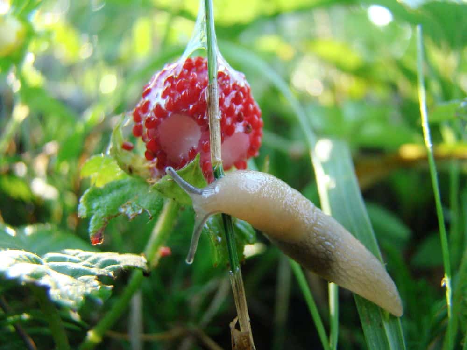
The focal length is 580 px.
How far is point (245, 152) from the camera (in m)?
0.061
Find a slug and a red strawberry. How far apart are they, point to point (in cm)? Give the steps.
Slug: pixel (294, 232), depth ≈ 6.0 cm
Red strawberry: pixel (189, 117), depth ≈ 5.7 cm
Difference across the image ≈ 1.6 cm
Depth difference = 6.0 - 5.7 = 0.3 cm
Total distance = √(difference across the image² + depth difference²) = √(1.6² + 0.3²) = 1.6 cm
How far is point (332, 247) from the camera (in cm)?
6.1
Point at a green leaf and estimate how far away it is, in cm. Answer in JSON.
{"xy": [117, 203], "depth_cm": 5.8}
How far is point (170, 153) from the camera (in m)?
0.058
